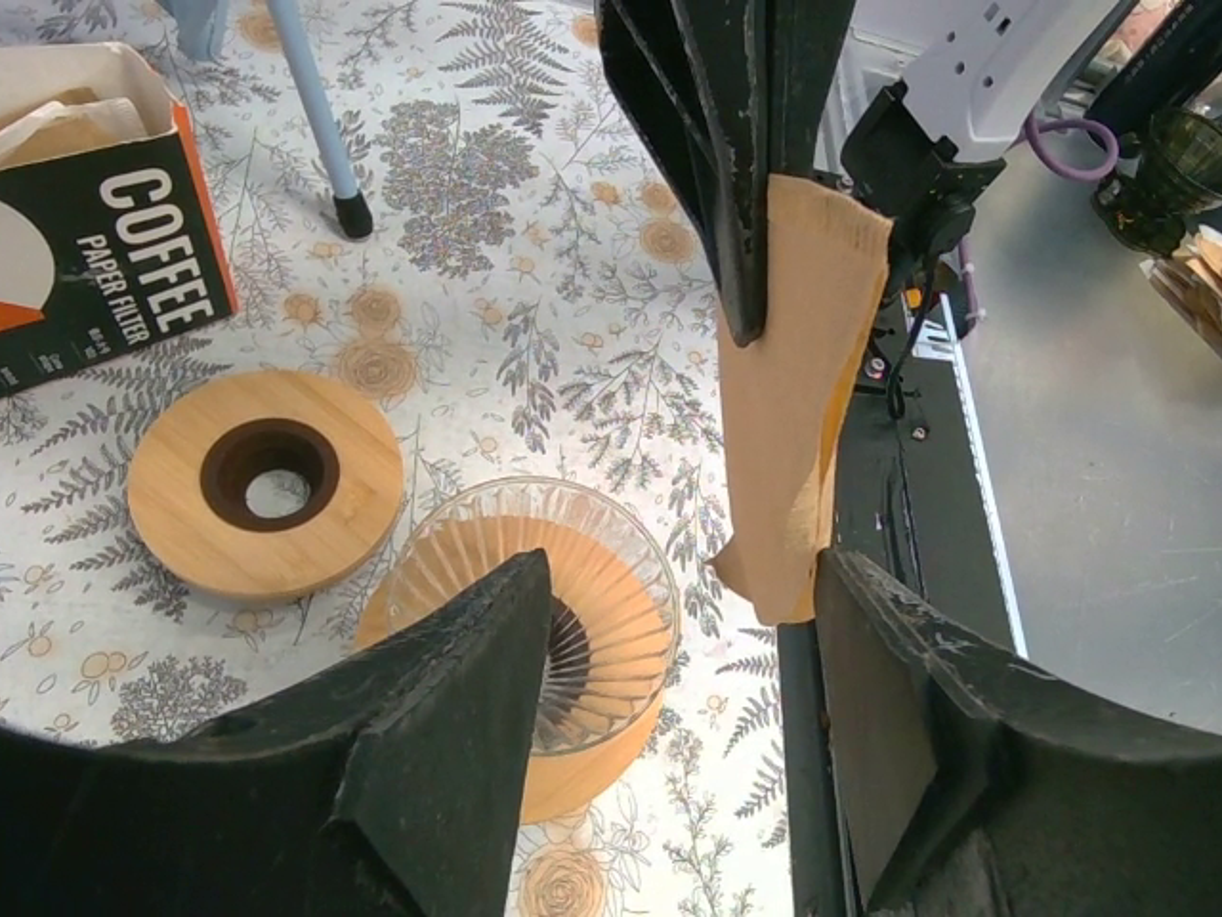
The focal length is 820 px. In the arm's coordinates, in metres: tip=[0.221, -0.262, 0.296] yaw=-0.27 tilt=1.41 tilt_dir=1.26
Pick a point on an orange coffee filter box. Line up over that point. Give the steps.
Orange coffee filter box: pixel (54, 266)
Where the gripper would land: (577, 729)
Error right in the image ≈ -0.236 m
Error up in the image ≈ 0.196 m
Image right, in the arm's axes = (cos(yaw), sin(yaw)) = (cos(-0.27), sin(-0.27)) = (0.964, -0.267)
Image up, in the arm's axes = (-sin(yaw), cos(yaw)) = (0.267, 0.964)
Move = error right × image right + error up × image up = -0.236 × (0.964, -0.267) + 0.196 × (0.267, 0.964) = (-0.175, 0.252) m
Goal = tip + move = (0.221, -0.262) + (-0.175, 0.252) = (0.046, -0.010) m
Distance to move = √((-0.175)² + 0.252²) = 0.307 m
Lined up to begin with (within 0.02 m)? 0.307 ≥ 0.02, so no
